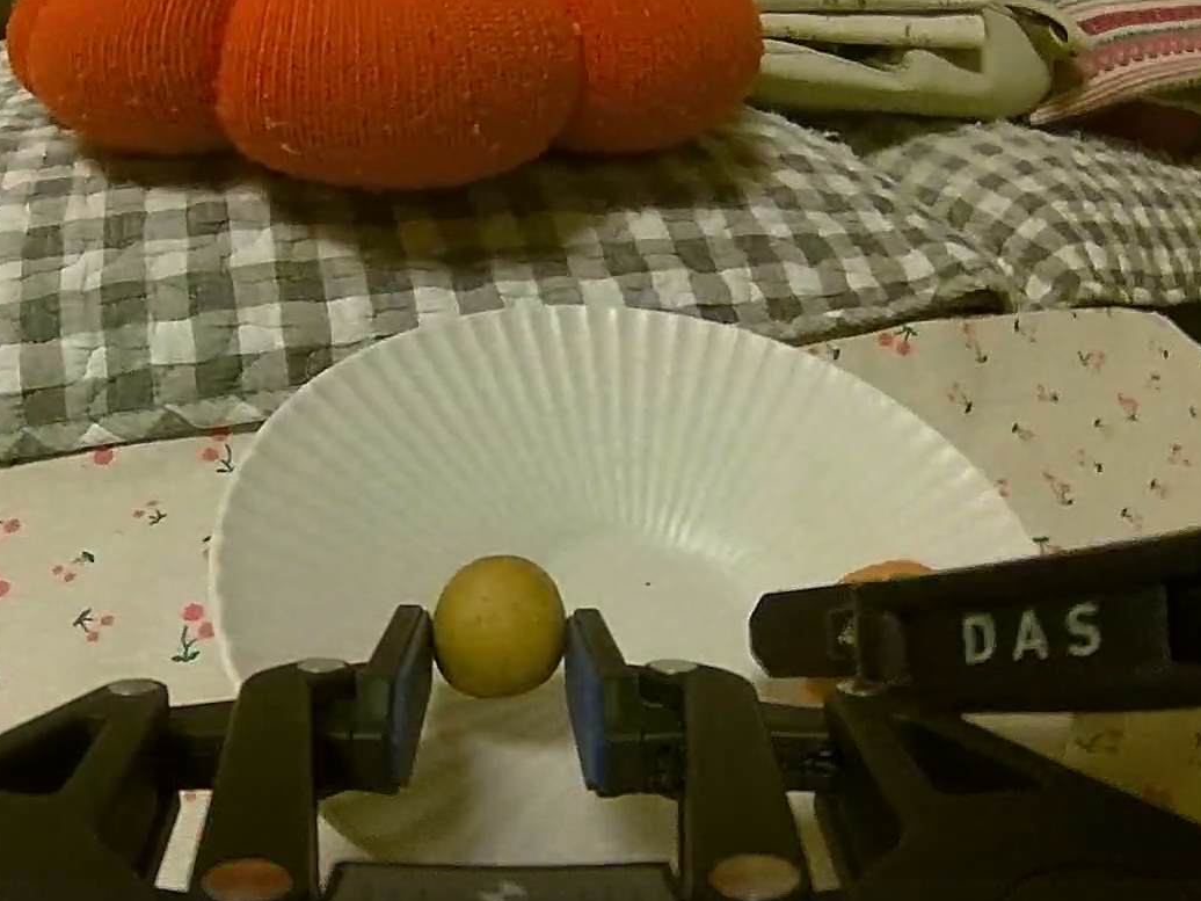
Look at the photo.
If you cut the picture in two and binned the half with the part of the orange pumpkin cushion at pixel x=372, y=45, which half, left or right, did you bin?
left
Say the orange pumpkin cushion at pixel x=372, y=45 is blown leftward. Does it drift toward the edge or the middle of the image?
the edge
